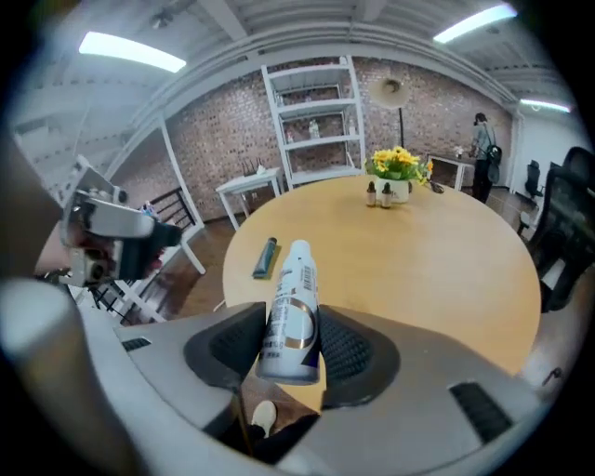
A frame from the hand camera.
Please tell me the depth of the white bottle at (x=293, y=308) as seen from the camera. Measure in m. Return JSON. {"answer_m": 0.09}
